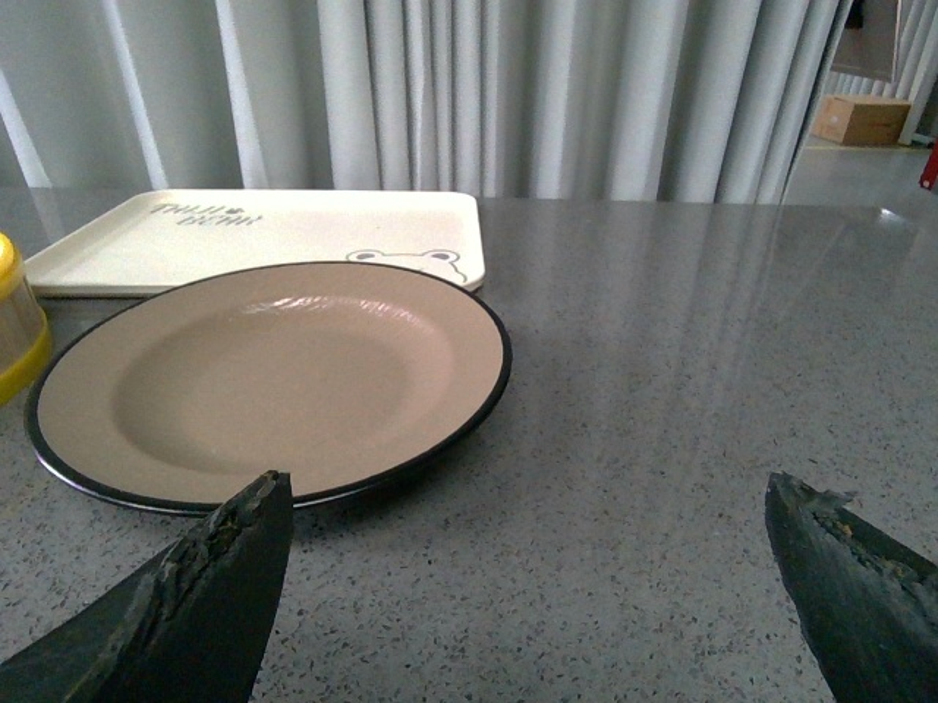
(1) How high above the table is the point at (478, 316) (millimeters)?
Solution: 49
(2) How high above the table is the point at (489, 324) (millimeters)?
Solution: 50
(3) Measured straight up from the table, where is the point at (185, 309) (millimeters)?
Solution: 43
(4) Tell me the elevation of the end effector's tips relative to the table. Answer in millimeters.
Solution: 125
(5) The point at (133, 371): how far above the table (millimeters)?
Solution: 37
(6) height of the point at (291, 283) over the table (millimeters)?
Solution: 44
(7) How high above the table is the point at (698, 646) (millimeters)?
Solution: 0
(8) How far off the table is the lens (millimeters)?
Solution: 195
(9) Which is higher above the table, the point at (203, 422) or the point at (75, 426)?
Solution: point at (75, 426)
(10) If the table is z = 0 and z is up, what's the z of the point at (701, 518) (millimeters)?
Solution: 0
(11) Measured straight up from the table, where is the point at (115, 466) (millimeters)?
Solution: 44
